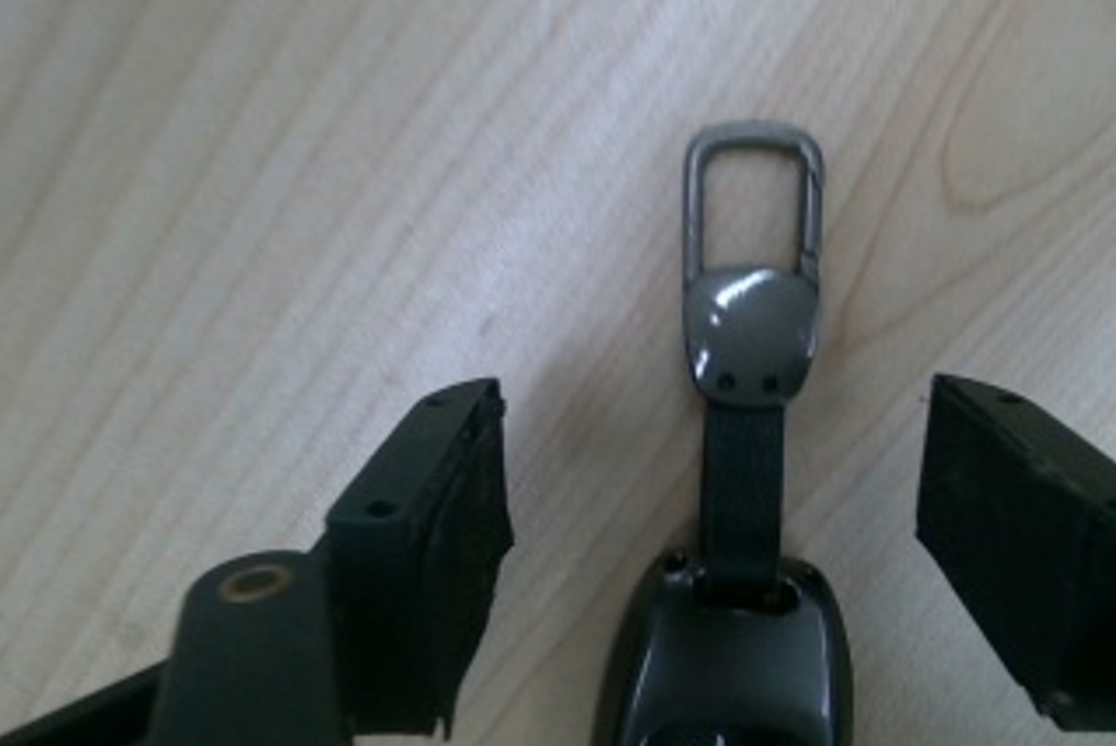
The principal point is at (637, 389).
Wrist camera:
What is the position of the key fob in centimeters, measured from the camera along the axes x right, y down, z forward?
1.4, 4.9, 11.9
camera frame is x right, y down, z forward. where is the grey metal key clip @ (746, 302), in centimeters?
1.7, -1.3, 11.7
